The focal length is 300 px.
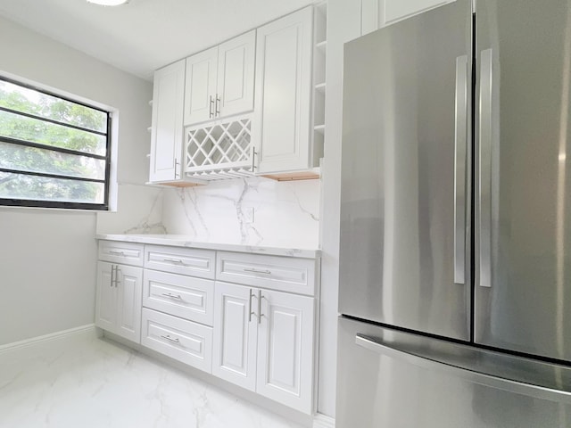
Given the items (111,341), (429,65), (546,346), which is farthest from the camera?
(111,341)

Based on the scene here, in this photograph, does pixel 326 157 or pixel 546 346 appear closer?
pixel 546 346

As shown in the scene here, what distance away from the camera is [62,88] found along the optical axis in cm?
243

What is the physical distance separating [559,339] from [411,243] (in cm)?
42

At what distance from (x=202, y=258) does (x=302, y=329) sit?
794 millimetres

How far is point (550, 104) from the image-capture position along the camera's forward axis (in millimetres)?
770

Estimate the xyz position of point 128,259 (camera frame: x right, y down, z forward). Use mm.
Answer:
(-1274, 364, 2389)

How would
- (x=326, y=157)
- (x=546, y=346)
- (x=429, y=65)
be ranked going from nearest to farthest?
(x=546, y=346) → (x=429, y=65) → (x=326, y=157)

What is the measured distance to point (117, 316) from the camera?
242 centimetres

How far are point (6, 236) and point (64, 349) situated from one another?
0.99m

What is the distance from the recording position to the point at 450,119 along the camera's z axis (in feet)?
2.99

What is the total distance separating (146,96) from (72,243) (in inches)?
63.1

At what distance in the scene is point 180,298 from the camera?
2010 mm

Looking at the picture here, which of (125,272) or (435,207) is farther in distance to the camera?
(125,272)

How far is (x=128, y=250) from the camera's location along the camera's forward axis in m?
2.39

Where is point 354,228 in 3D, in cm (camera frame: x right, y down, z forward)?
(26, 6, 112)

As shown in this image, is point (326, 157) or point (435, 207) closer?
point (435, 207)

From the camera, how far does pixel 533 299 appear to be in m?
0.77

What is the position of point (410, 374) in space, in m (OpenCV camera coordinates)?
(0.40, 0.51, 0.94)

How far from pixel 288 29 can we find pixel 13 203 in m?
2.37

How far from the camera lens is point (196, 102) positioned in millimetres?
2449

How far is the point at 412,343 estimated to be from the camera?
0.96 metres

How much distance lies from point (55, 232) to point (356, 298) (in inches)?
99.8
